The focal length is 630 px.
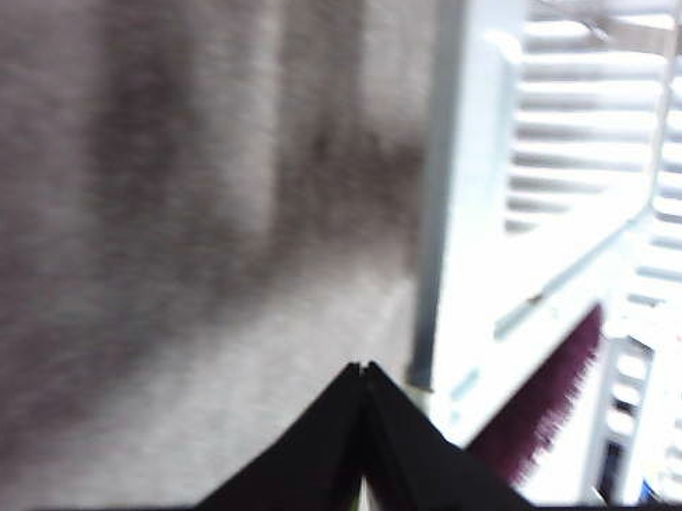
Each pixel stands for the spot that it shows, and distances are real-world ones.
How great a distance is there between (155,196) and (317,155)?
0.046 metres

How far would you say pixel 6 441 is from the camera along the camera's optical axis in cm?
10.1

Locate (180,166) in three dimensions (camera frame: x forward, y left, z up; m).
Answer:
(0.120, 0.030, 0.017)

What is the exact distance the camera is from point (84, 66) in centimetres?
10.0

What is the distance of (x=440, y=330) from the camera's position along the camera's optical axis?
119mm

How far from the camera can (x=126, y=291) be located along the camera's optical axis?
0.377 ft

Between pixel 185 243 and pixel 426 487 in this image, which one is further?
pixel 185 243

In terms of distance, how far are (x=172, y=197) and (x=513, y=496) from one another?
0.078 metres

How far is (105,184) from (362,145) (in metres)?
0.075

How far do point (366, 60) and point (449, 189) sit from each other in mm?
60

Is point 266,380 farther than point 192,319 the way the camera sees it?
Yes

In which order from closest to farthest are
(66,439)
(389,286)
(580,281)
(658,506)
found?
1. (658,506)
2. (66,439)
3. (389,286)
4. (580,281)

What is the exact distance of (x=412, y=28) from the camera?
0.174 meters

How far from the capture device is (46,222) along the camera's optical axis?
10.0 centimetres

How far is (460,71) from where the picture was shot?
0.350ft

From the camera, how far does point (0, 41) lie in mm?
89

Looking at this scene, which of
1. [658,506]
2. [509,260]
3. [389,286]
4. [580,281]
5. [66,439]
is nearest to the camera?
[658,506]

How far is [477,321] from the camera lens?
138 millimetres

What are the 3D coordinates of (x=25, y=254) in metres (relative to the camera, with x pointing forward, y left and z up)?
(0.098, 0.047, 0.000)

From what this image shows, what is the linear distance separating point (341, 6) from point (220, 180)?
5.1 cm

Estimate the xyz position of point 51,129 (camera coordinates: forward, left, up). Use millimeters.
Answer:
(97, 43, 19)

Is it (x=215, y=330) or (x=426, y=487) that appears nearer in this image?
(x=426, y=487)

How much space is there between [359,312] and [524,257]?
51mm
